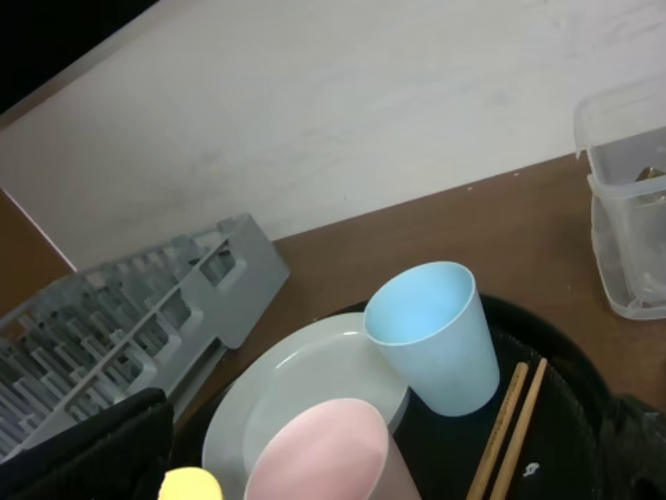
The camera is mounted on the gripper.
[request] Keeping the plate at <325, 365> fixed, does the gripper need to slide rightward to come in line with it?
[A] No [B] Yes
[reply] A
[request] Do the jaws appear to the left of the light-blue cup?
[A] No [B] Yes
[reply] B
